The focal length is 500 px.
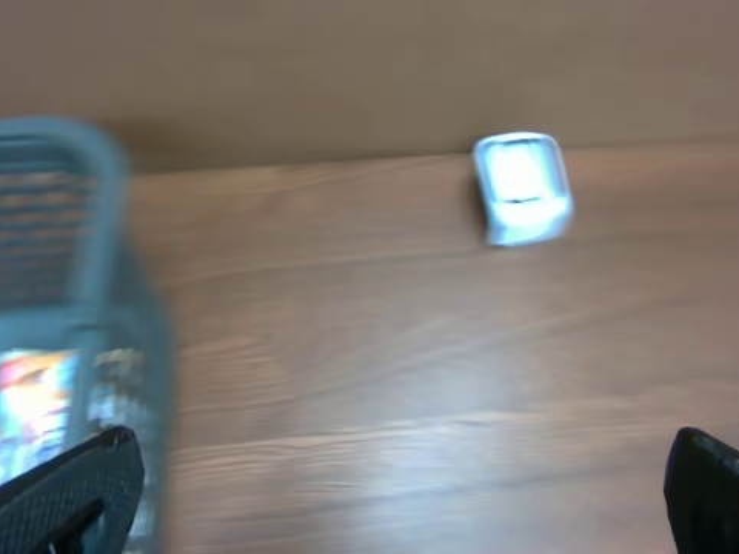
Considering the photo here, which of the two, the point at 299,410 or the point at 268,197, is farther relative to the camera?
the point at 268,197

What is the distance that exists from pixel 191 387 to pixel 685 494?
55.6 centimetres

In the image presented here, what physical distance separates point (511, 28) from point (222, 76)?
33.4 cm

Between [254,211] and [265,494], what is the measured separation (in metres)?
0.352

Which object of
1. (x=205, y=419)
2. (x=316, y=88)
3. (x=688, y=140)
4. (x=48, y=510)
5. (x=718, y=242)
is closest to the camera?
(x=48, y=510)

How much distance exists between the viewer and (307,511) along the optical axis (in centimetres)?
51.1

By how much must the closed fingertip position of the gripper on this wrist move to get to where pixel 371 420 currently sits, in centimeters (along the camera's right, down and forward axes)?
(-0.1, 12.5, 45.8)

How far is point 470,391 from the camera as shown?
0.569 m

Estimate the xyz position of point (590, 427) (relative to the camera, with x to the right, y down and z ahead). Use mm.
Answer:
(251, 170, 552)

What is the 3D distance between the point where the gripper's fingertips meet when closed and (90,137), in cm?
34.9

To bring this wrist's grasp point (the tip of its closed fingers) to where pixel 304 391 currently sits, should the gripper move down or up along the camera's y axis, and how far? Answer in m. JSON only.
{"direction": "down", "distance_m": 0.095}

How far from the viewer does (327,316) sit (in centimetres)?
60.8

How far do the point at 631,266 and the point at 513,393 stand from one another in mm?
247

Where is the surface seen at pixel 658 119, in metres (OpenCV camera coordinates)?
(0.416, -0.227, 0.696)

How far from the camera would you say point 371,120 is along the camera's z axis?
0.663m

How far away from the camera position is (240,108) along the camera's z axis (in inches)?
24.82

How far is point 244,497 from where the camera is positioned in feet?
1.694

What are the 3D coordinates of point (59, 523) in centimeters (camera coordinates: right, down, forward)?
(-4.6, 3.7, 7.6)

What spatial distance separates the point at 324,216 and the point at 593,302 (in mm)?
367

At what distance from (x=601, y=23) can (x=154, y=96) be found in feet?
1.723

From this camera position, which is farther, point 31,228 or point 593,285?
point 593,285

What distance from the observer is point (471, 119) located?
2.203 ft

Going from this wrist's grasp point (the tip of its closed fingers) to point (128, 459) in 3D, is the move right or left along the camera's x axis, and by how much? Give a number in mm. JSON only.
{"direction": "left", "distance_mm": 48}

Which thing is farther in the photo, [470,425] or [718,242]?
[718,242]

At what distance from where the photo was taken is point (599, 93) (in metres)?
0.644

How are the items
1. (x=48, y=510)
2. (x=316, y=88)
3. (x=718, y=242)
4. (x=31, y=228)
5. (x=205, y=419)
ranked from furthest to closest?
(x=718, y=242) → (x=316, y=88) → (x=205, y=419) → (x=31, y=228) → (x=48, y=510)

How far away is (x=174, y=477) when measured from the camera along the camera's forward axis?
1.721 ft
